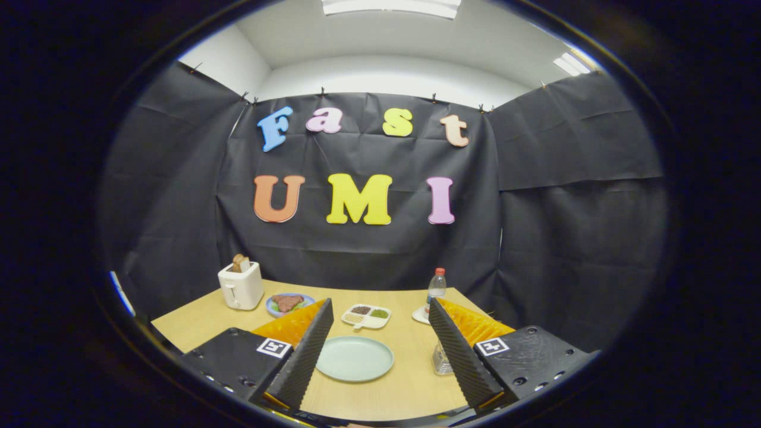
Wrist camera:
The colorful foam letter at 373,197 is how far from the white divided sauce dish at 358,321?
73.1 centimetres

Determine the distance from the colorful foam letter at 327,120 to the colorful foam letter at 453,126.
85.1 centimetres

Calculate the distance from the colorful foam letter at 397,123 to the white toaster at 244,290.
129.3 centimetres

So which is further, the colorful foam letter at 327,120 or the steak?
the colorful foam letter

